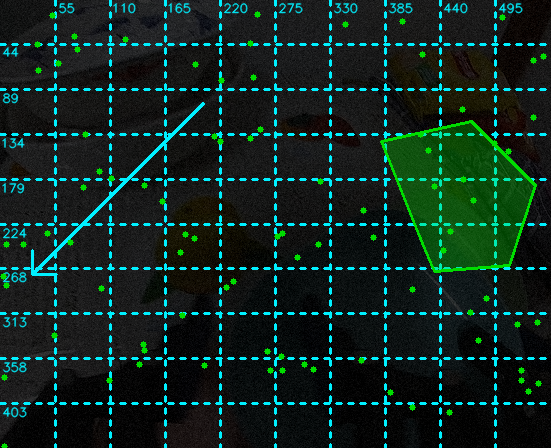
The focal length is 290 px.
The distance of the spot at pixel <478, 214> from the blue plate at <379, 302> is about 21.7 cm.
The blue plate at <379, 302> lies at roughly 13.4 cm from the camera.
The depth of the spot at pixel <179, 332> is 8.9 cm.
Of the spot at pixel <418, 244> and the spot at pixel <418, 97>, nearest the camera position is the spot at pixel <418, 244>.
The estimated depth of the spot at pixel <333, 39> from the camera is 32.5 cm.
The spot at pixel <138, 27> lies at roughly 20.5 cm from the camera.
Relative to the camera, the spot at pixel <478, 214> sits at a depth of 26.1 cm.
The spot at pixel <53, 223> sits 15.5 cm from the camera.
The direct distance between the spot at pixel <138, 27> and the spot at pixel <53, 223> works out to 19.2 cm.
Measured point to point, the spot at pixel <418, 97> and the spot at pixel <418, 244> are 23.9 cm apart.
